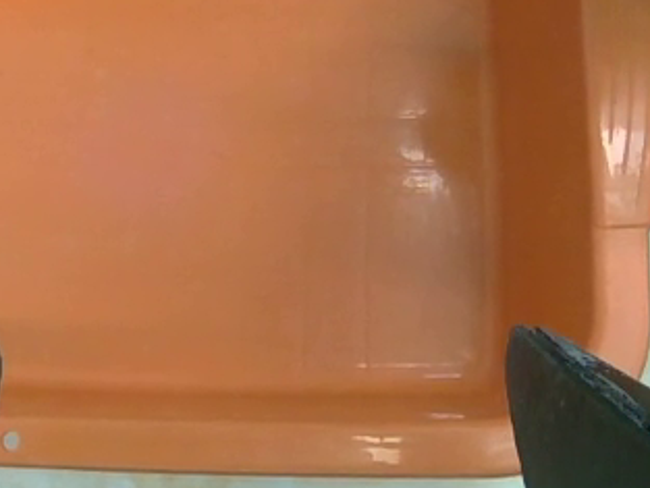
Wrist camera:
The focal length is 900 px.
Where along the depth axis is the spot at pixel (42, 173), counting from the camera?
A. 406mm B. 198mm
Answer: A. 406mm
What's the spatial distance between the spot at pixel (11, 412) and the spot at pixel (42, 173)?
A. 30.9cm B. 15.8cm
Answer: B. 15.8cm
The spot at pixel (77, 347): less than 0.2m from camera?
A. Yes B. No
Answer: B. No
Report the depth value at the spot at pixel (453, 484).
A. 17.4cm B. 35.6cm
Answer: B. 35.6cm
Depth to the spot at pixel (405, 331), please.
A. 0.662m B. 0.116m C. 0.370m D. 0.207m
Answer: C. 0.370m
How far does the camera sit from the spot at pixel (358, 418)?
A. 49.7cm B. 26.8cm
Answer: B. 26.8cm
